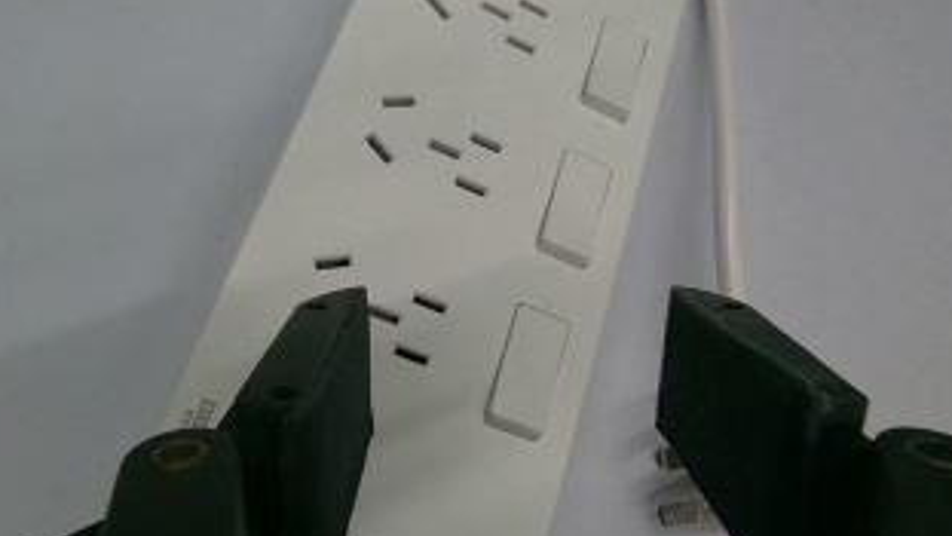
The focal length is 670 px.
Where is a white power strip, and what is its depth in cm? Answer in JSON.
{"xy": [451, 194], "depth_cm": 15.8}
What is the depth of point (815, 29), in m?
0.24
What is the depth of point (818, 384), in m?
0.08
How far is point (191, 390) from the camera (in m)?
0.13
